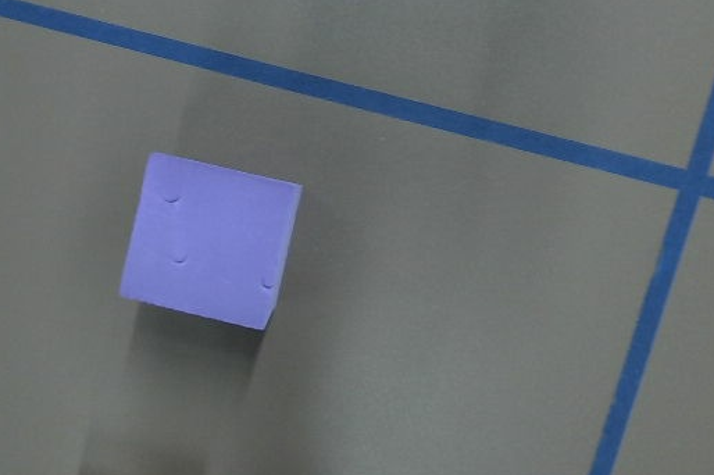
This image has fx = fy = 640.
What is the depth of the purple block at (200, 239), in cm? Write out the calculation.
Actual size ≈ 6.5 cm
Endpoints: (134, 224), (285, 258)
Size in pixels = √((285 − 134)² + (258 − 224)²) = 155 px
Distance from the camera = focal length × actual size ÷ size in pixels = 640 × 6.5 ÷ 155 = 26.8 cm
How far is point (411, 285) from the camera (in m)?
0.341
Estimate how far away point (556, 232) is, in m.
0.336
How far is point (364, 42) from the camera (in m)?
0.343
